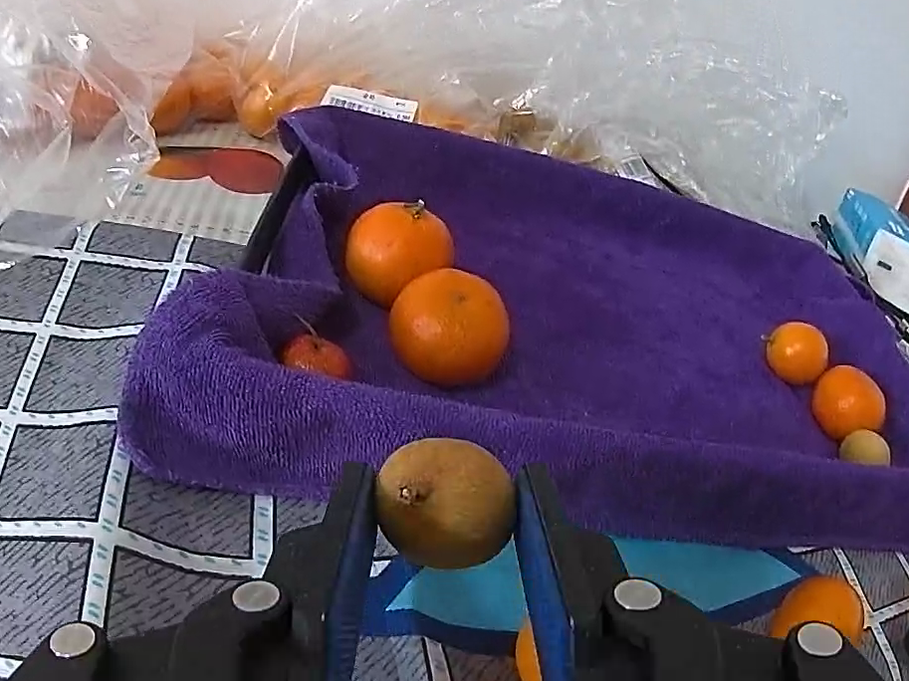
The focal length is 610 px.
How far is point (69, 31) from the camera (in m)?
0.250
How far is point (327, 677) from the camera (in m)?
0.068
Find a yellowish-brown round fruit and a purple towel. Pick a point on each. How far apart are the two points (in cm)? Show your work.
Yellowish-brown round fruit: pixel (444, 497), depth ≈ 10.7 cm
Purple towel: pixel (643, 300), depth ≈ 29.7 cm
Offset in the image plane ≈ 10.9 cm
Depth offset = 29.7 - 10.7 = 19.0 cm
Distance = √(offset in the image plane² + depth offset²) = √(10.9² + 19.0²) = 21.9 cm
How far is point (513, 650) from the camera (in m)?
0.143
